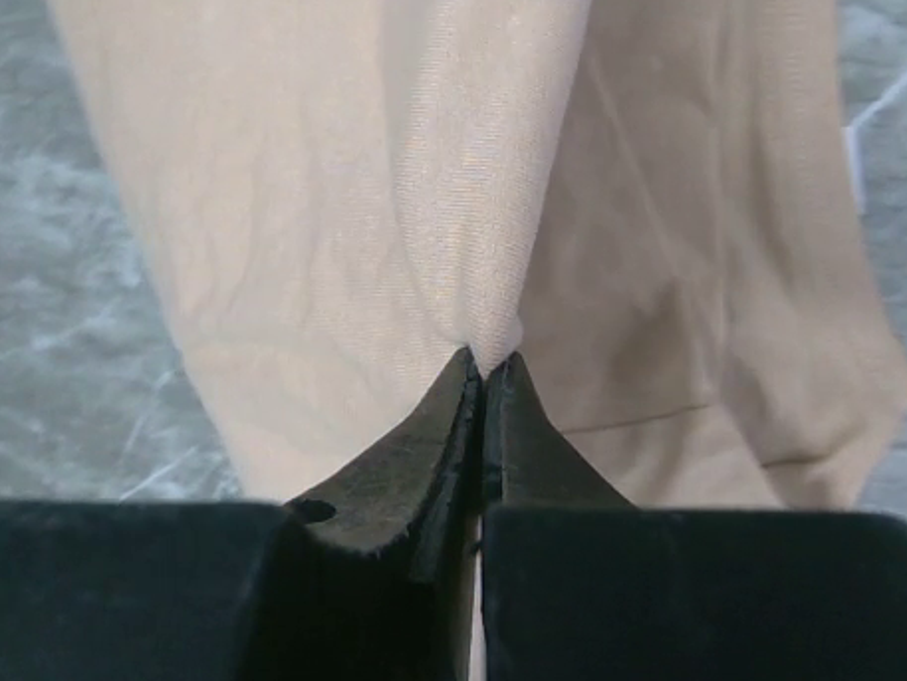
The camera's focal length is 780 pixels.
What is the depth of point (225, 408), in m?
0.31
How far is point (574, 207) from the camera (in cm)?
26.8
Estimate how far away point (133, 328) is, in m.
0.30
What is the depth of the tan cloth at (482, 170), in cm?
27.9
